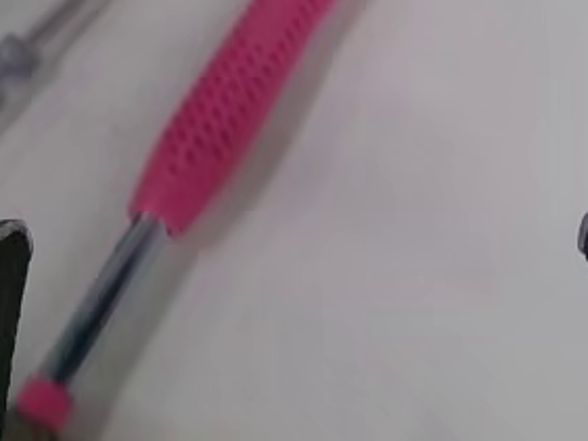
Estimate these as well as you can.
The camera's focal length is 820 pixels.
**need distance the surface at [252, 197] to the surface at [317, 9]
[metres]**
That's roughly 0.057 m.

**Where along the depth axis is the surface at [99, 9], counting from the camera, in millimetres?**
It's 224 mm away.

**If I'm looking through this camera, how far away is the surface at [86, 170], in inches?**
Its depth is about 7.9 in.

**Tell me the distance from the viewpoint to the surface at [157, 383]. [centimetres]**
Approximately 17.7 cm.

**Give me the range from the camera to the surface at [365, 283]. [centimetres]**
19.0 cm from the camera.

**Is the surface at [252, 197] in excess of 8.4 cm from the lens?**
yep

